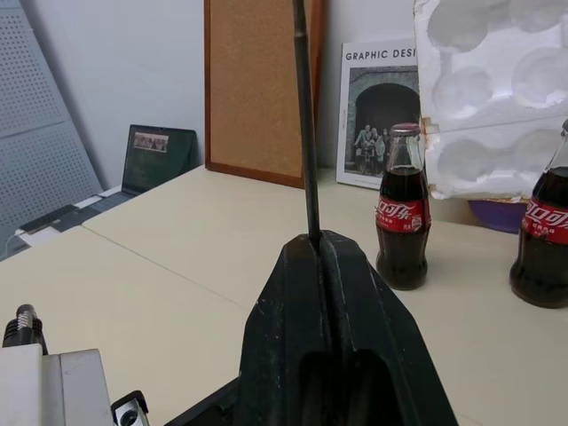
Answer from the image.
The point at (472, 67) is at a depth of 417 mm.
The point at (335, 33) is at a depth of 595 mm.
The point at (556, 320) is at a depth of 327 mm.
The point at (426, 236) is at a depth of 365 mm.
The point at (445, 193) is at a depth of 454 mm.
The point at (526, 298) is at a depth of 348 mm.
